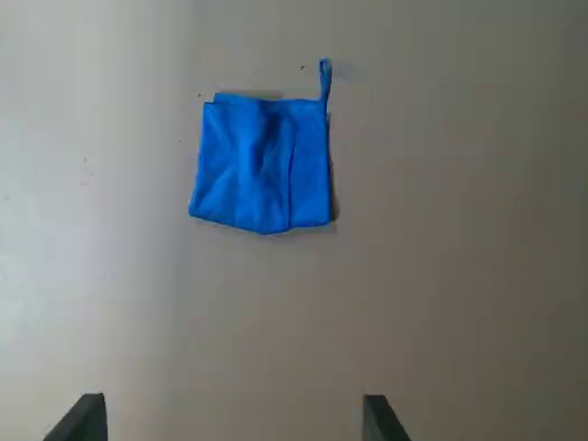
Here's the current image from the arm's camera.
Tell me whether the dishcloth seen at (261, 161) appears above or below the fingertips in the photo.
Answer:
above
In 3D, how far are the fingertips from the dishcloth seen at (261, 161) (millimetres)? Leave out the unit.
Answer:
370
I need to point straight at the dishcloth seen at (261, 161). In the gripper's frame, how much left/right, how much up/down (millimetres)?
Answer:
7 right and 112 up
